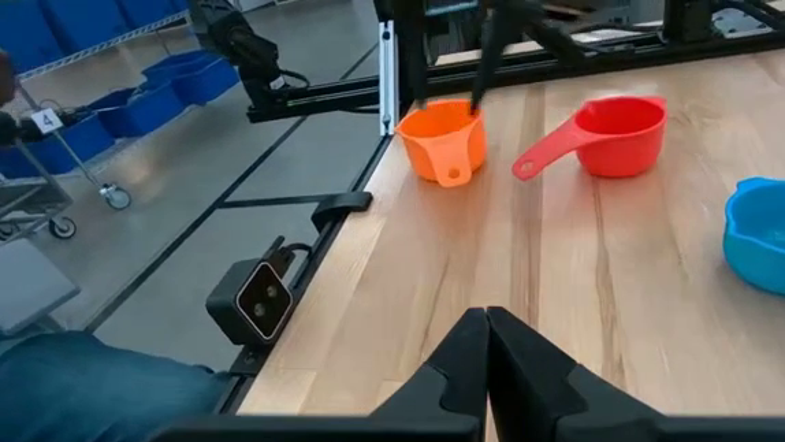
Shifting my gaze from the orange cup at (442, 163) to the red cup at (611, 141) in this shot, do my eyes move right or left?
a) left
b) right
Answer: b
Which way do you tap the orange cup at (442, 163), left or right in this view, to close the gap between it and the red cup at (611, 141)?
a) right
b) left
Answer: a
